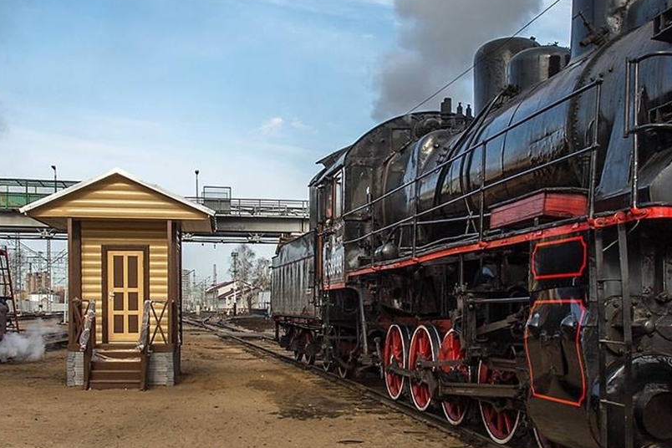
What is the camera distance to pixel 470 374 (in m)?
8.72

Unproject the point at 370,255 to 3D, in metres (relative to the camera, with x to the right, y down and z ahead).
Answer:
(0.48, 0.41, 12.23)

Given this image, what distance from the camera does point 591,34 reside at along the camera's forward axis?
26.0 ft

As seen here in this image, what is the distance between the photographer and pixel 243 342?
93.0ft

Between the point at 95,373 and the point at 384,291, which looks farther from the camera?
the point at 95,373

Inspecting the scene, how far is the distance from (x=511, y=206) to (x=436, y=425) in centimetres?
388

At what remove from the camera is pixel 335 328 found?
15.6 meters

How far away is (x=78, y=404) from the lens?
1239cm

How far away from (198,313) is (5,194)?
1558 cm

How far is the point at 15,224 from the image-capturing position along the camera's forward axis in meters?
51.0

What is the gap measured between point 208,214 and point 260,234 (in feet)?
121

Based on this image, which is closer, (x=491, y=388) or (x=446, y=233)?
(x=491, y=388)

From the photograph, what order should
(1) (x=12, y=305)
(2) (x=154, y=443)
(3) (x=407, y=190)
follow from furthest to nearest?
(1) (x=12, y=305) > (3) (x=407, y=190) > (2) (x=154, y=443)

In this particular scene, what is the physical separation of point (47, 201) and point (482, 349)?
27.7 ft

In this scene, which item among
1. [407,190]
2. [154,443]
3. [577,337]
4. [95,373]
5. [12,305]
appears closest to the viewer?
[577,337]

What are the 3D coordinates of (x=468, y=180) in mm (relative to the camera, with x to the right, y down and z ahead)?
(1387, -460, 9364)

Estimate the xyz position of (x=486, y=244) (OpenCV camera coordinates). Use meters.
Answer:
(1.24, 0.16, 7.37)

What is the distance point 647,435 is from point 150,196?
10599mm

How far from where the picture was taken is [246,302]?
6145 cm

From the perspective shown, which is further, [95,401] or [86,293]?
[86,293]

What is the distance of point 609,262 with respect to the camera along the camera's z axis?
5515 millimetres

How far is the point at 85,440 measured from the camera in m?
9.54

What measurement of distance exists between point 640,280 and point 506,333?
2674 mm
